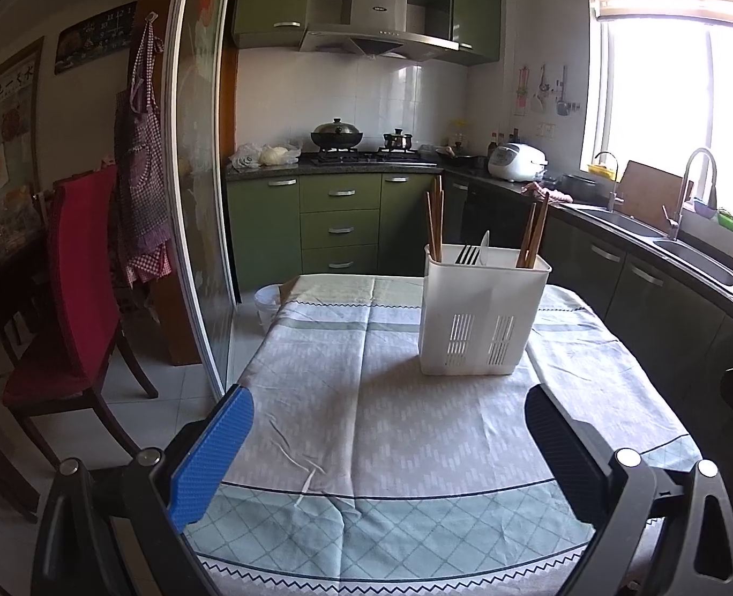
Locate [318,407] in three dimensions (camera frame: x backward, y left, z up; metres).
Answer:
(-0.367, 0.058, -0.127)

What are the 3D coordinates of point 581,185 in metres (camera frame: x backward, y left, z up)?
(-1.346, -1.081, 0.577)

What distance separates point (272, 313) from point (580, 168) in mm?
1845

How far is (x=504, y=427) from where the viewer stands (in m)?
0.334

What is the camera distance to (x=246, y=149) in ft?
5.789

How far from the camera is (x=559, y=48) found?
1.309m

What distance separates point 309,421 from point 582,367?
398mm

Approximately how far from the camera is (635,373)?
38.9 centimetres

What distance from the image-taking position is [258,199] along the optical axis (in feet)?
5.559

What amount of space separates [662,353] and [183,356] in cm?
195.0

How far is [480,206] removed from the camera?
1582 mm

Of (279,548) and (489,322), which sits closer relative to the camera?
(279,548)

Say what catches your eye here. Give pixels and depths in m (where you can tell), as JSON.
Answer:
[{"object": "glass sliding door", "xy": [198, 186]}, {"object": "double sink", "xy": [697, 262]}, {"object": "grey-and-teal patterned cloth", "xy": [391, 427], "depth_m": 0.341}, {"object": "white plastic utensil caddy", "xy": [479, 316], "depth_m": 0.365}, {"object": "red chair", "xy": [79, 289]}]

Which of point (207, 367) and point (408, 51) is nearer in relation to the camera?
point (207, 367)

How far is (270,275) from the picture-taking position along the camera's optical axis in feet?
6.368

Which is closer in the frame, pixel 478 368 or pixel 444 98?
pixel 478 368

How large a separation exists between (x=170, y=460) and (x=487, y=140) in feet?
8.070

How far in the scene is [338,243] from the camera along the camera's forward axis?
6.416 feet
